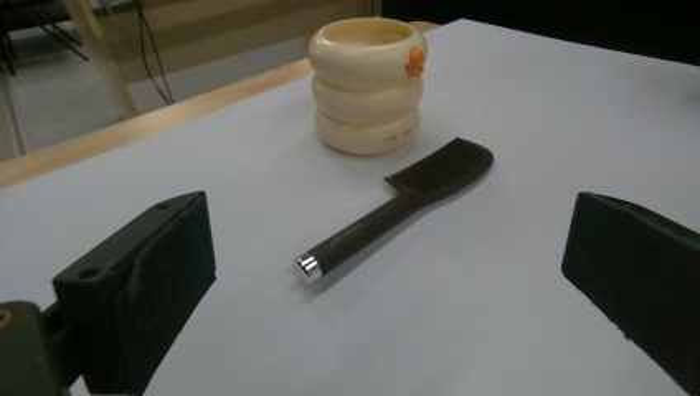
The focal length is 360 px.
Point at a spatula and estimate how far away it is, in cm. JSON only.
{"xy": [456, 165], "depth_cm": 31.0}
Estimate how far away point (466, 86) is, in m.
0.444
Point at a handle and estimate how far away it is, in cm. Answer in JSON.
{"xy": [335, 249], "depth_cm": 22.8}
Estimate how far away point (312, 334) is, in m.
0.206
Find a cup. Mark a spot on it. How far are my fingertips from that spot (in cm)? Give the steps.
Where the fingertips would meet: at (382, 204), depth ≈ 11.2 cm
Cup: at (368, 51), depth ≈ 27.4 cm
Forward = object depth - fingertip depth = 27.4 - 11.2 = 16.2 cm
Right of the fingertips ≈ 0.5 cm
Down from the fingertips ≈ -11.4 cm
Straight-line distance = sqrt(forward^2 + right^2 + down^2) = sqrt(16.2^2 + 0.5^2 + (-11.4)^2) = 19.8 cm
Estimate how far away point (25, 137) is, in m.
1.781
